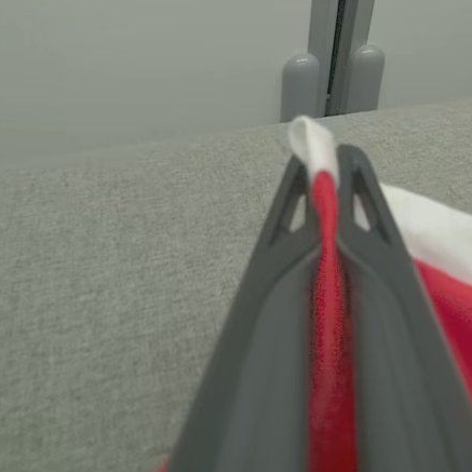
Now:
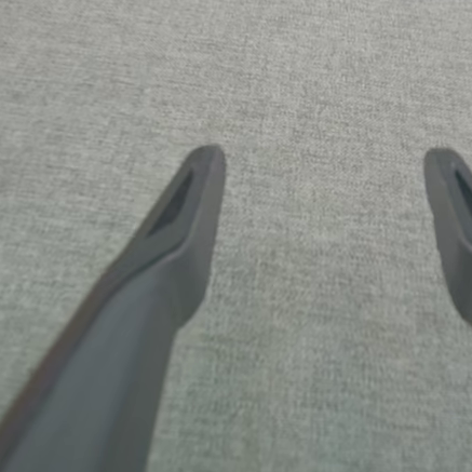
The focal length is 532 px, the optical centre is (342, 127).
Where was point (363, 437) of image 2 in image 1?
out of view
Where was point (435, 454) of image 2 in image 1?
out of view
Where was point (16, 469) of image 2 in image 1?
on the gripper
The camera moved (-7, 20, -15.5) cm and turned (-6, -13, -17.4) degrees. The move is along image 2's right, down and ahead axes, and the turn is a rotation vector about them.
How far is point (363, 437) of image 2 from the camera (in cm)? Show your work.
Match in image 1: out of view, so can't triangulate
Depth by eye ≈ 11.1 cm
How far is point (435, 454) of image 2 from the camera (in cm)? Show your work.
Match in image 1: out of view, so can't triangulate
Depth by eye ≈ 11.1 cm
